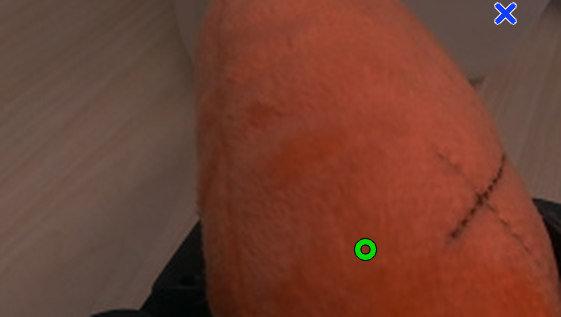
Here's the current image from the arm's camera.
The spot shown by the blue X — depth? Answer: 8.6 inches from the camera.
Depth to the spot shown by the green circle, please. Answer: Close to 2.2 inches.
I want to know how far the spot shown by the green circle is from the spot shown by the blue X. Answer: Best guess: 7.8 inches.
